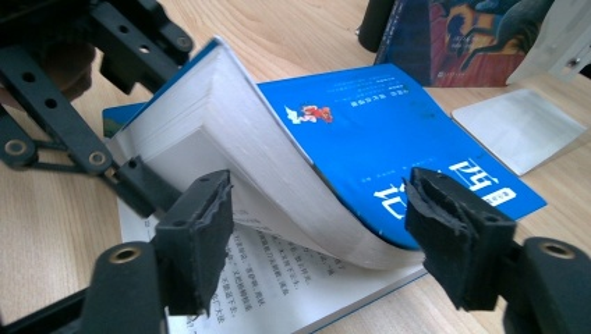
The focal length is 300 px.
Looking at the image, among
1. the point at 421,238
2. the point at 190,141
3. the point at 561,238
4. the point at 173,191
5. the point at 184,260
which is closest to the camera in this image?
the point at 184,260

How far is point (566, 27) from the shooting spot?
11.84 inches

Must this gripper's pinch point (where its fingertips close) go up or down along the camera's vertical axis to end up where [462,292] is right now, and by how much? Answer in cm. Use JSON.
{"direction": "down", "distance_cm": 2.3}

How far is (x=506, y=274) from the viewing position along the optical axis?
0.215 ft

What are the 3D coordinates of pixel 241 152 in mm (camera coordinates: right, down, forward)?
(-19, -5, 106)

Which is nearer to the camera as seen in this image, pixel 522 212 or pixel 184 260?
pixel 184 260

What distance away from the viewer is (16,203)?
17.8cm

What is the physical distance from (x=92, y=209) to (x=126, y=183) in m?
0.084

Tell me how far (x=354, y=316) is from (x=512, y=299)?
11.6cm

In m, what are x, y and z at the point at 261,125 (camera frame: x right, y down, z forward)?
(-0.012, -0.015, 0.111)

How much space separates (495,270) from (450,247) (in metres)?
0.010

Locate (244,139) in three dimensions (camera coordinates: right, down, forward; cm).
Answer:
(-1.8, -1.0, 10.9)

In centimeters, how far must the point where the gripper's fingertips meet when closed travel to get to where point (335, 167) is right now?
7.8

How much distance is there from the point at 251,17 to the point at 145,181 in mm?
302

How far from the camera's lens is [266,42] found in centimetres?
33.0

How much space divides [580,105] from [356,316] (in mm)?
366

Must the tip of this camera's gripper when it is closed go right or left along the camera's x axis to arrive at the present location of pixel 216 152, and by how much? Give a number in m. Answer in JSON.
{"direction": "left", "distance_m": 0.036}

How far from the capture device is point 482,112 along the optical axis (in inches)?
11.85

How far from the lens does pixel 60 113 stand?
0.108 meters

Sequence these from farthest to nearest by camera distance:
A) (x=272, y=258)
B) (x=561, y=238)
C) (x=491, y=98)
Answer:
1. (x=491, y=98)
2. (x=561, y=238)
3. (x=272, y=258)

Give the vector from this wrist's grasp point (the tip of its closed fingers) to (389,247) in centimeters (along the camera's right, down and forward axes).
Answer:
(3.6, 3.1, 3.0)

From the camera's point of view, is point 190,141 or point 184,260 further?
point 190,141

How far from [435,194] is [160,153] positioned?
0.321ft

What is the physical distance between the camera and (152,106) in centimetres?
12.2

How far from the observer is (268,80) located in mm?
288

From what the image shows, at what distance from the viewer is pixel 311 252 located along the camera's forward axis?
6.29 inches

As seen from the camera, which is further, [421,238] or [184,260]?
[421,238]
